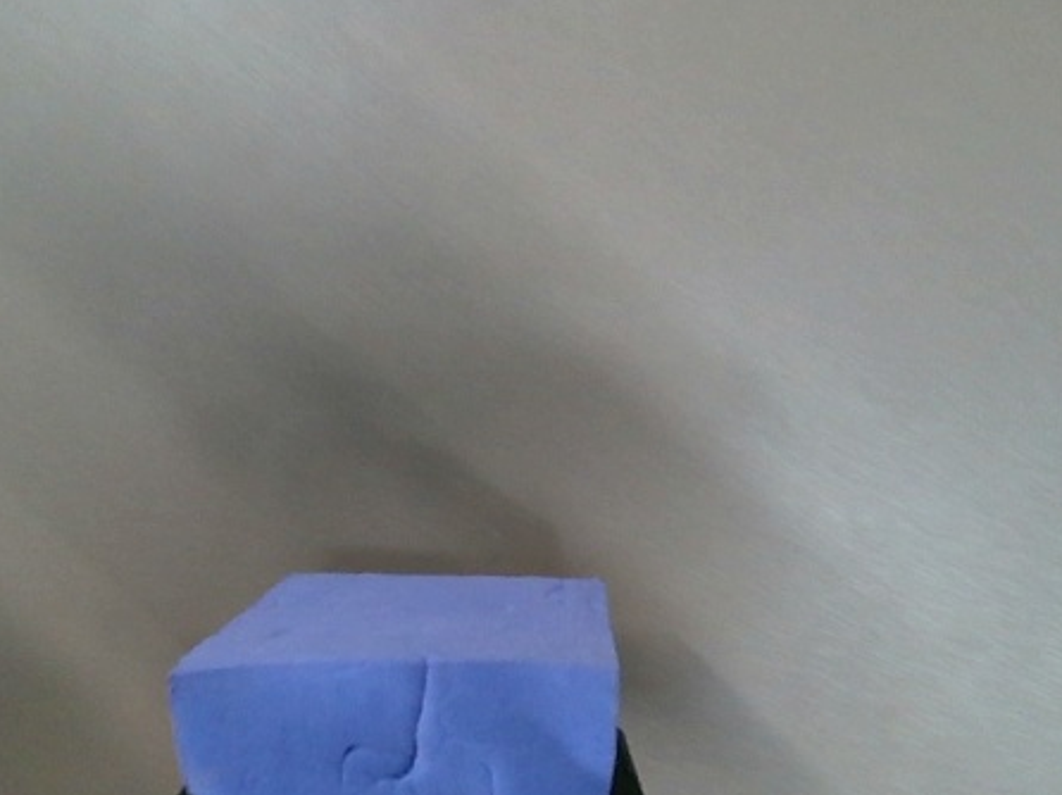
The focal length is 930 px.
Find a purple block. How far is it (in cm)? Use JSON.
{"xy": [394, 741], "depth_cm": 11.9}
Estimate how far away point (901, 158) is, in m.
0.199
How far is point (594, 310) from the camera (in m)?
0.210
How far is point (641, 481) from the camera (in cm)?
20.8
